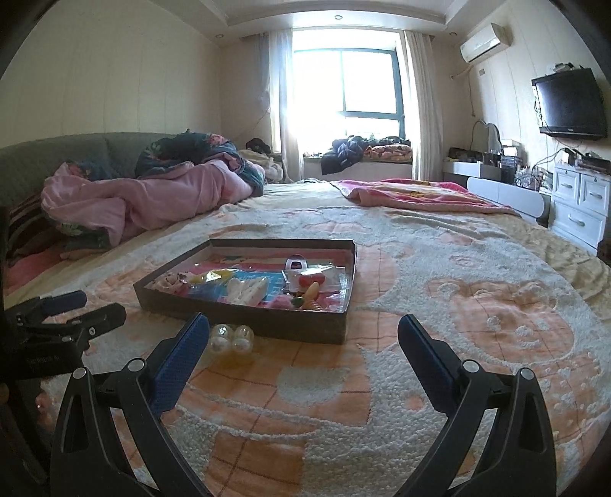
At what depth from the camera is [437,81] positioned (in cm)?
207.9

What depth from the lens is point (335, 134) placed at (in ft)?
9.974

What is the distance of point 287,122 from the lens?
2.478 meters

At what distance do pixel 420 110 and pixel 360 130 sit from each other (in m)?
0.996

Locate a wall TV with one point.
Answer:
(568, 103)

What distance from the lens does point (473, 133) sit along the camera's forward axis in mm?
2162

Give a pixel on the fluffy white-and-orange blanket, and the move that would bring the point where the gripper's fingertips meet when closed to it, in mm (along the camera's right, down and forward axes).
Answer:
(458, 306), offset (205, 36, 127)

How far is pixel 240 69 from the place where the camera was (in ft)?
7.930

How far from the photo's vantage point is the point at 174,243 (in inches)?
22.53

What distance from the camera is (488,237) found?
1.553ft

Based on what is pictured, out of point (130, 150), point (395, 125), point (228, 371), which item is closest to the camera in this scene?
point (228, 371)

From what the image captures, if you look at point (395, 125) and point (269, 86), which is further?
point (395, 125)

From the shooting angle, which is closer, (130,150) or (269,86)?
(130,150)

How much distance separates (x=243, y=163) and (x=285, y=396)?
1.312m

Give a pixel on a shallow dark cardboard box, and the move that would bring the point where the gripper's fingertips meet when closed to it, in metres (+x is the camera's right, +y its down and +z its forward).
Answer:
[246, 319], offset (-0.061, 0.035, 0.104)

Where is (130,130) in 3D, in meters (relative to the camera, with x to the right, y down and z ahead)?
(-1.393, -0.971, 1.317)

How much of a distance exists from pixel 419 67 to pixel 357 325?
325.9 centimetres

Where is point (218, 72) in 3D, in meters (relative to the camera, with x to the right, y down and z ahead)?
(-1.172, -2.483, 2.394)

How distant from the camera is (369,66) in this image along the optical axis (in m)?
2.653

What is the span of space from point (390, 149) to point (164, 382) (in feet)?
10.217
